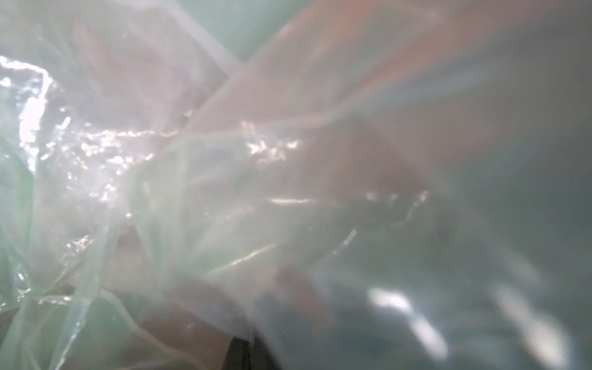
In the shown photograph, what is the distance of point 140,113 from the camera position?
74 mm

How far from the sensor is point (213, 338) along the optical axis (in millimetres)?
100

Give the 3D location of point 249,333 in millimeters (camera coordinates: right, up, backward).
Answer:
(-14, -39, -93)

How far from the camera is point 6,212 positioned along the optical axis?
3.96 inches

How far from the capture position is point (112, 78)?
2.83 inches

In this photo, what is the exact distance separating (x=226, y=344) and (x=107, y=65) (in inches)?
3.21

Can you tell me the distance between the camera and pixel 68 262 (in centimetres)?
10.3

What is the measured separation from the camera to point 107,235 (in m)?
0.09

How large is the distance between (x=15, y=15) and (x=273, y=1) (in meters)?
0.07

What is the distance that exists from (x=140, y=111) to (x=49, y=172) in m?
0.04

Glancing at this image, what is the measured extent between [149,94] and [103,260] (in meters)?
0.06

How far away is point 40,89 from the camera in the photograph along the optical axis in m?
0.08

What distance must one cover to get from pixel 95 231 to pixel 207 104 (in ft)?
0.19

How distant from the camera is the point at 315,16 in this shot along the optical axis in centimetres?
6.1

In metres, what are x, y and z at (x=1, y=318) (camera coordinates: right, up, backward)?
(-0.129, -0.055, -0.125)

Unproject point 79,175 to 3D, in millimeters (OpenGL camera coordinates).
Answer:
(-64, 2, -86)

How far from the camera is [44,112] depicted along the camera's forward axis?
0.263 feet
